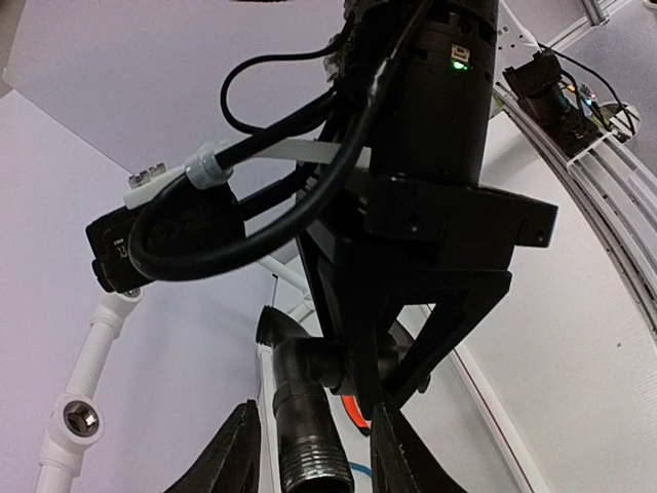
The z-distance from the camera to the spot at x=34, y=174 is 598 mm.
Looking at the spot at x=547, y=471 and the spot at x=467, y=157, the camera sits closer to the spot at x=467, y=157.
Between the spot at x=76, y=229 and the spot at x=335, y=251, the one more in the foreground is the spot at x=335, y=251.
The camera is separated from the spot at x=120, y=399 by 531 mm.
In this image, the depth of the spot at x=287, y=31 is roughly 580 mm.
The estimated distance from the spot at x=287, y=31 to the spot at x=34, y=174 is 635 mm.
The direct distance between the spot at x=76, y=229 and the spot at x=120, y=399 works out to 366 mm.
